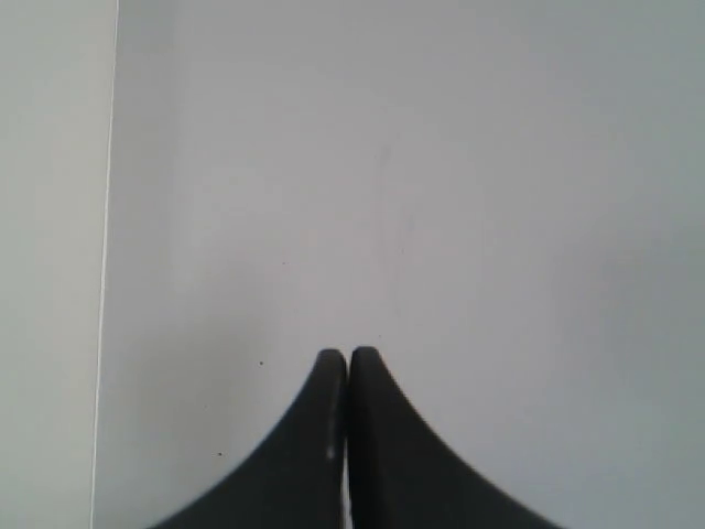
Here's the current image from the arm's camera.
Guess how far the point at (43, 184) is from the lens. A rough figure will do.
The camera is 32 inches from the point at (43, 184).

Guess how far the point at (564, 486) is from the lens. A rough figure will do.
The camera is 25 inches from the point at (564, 486).

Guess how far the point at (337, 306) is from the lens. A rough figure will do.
The camera is 30 inches from the point at (337, 306).

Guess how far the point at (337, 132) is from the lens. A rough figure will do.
The camera is 30 inches from the point at (337, 132).

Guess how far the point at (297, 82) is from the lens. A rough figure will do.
The camera is 31 inches from the point at (297, 82).

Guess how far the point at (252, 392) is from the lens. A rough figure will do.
The camera is 31 inches from the point at (252, 392).

